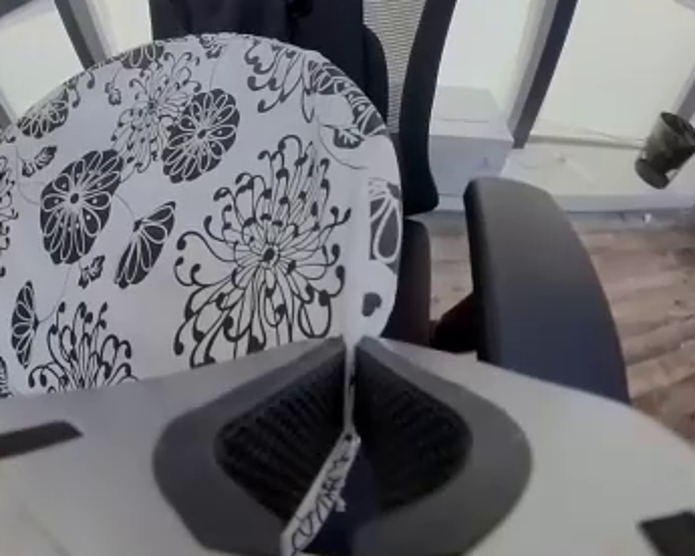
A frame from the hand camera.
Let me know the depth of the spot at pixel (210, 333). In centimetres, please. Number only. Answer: 16
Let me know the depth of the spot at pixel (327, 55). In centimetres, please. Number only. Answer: 29
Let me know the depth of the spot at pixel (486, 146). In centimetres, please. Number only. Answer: 75
